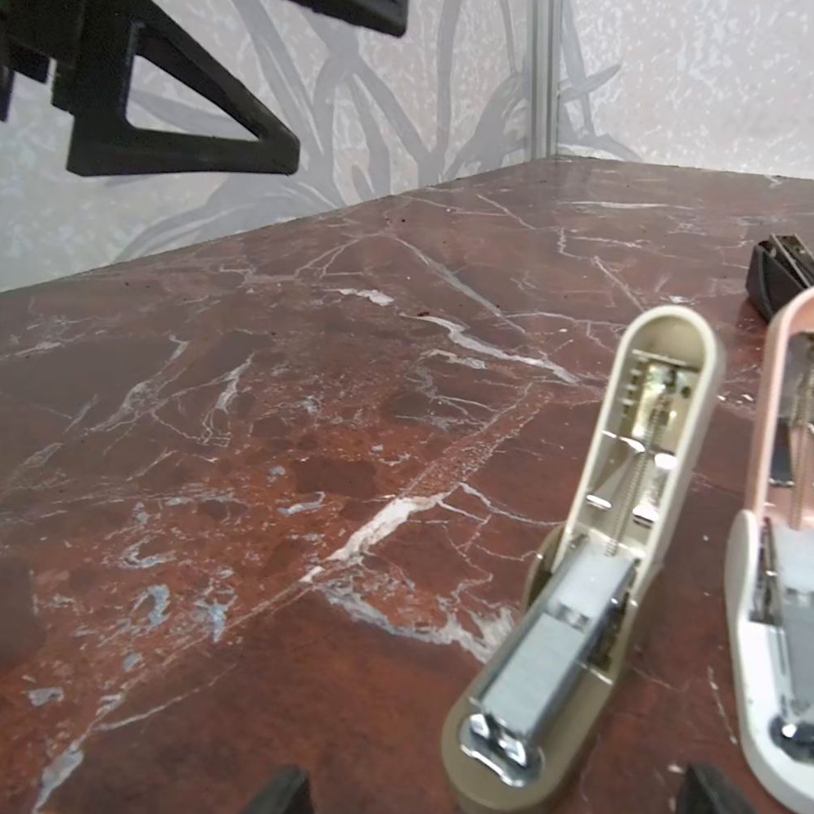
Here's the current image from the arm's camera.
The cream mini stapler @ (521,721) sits 0.016 metres from the gripper's fingertips.
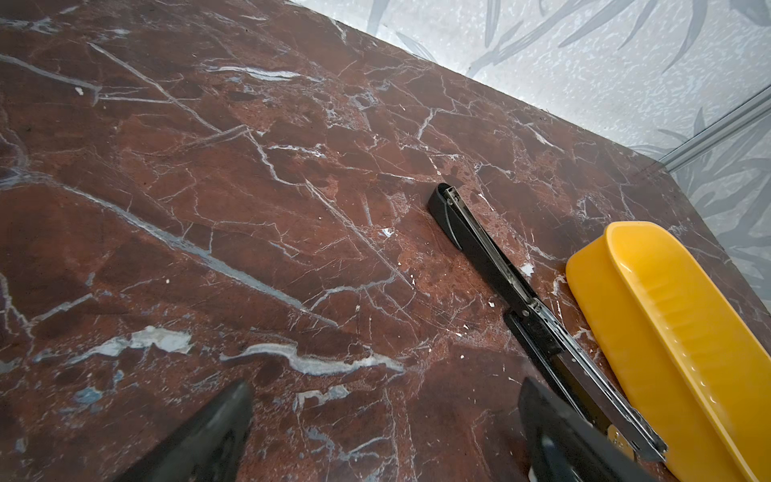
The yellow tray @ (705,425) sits 0.295 metres from the gripper's fingertips.
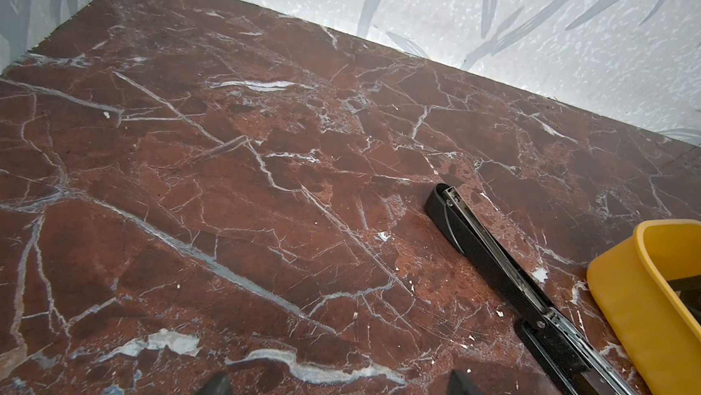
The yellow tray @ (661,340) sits 0.310 metres from the gripper's fingertips.
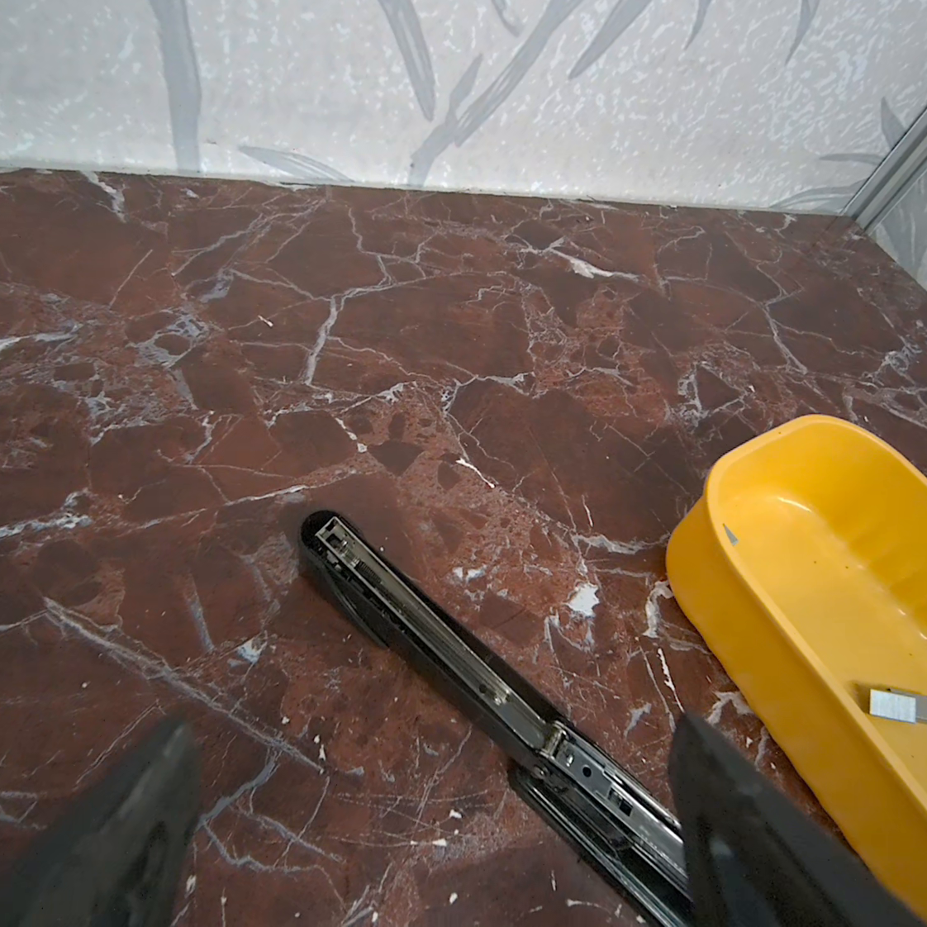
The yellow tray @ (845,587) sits 0.361 metres from the gripper's fingertips.
